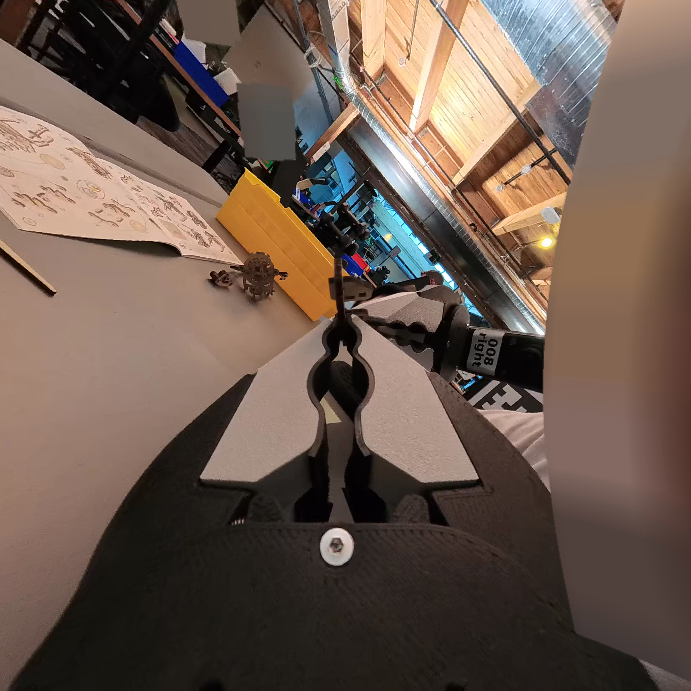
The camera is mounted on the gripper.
Prompt: Where along the depth axis is the point at (249, 236), counting from the camera?
Response: That's 0.537 m.

Prompt: Straight-line distance, the point at (27, 605) to the point at (460, 423)?
Response: Around 0.144 m, point to point.

Prompt: depth of the point at (130, 248)
Response: It's roughly 0.262 m from the lens.

Prompt: At what distance from the camera does the point at (502, 477) appear?
Response: Roughly 0.065 m from the viewpoint.

Prompt: Find which of the point at (460, 423) and the point at (228, 162) lies farther from the camera.
Response: I'd go with the point at (228, 162).

Prompt: Can you measure the point at (228, 162) to the point at (347, 236)?
Response: Approximately 4.938 m.

Prompt: How far into the scene is the point at (347, 236), counting from the camera?
Response: Roughly 1.205 m from the viewpoint.

